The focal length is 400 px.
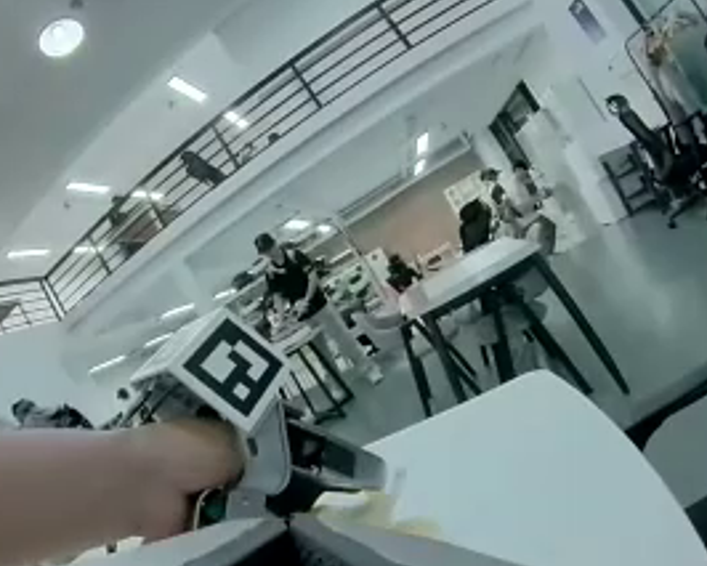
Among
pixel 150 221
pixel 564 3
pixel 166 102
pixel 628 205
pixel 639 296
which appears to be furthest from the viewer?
pixel 166 102

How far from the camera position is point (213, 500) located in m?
0.213

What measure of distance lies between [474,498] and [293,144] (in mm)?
4737

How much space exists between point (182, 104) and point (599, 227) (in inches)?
278.48

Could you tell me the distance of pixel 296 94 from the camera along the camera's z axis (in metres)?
4.773

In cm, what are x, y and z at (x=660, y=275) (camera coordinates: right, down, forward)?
(205.0, -8.1, 242.5)

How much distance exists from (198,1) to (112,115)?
229.5cm

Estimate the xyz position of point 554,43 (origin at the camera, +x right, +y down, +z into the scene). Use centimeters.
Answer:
(237.1, -276.0, 420.7)

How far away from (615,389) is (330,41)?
489.9 cm

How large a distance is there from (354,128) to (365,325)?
305.0 centimetres

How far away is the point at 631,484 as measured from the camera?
299 millimetres

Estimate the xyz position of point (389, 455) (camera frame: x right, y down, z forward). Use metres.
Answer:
(0.062, 0.272, 0.607)

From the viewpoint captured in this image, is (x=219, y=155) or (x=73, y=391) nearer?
(x=73, y=391)

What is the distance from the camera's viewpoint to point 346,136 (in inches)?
185.08

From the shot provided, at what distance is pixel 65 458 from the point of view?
180 mm

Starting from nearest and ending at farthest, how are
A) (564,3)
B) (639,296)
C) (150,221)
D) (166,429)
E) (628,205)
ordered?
1. (166,429)
2. (639,296)
3. (564,3)
4. (628,205)
5. (150,221)

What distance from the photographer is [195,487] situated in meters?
0.208

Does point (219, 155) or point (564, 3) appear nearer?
point (564, 3)

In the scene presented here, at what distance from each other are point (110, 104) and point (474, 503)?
7000mm

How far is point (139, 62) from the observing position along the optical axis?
5006 mm

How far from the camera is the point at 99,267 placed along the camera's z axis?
5542 millimetres

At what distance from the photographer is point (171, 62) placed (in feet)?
17.322

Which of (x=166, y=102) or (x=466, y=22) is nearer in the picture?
(x=466, y=22)
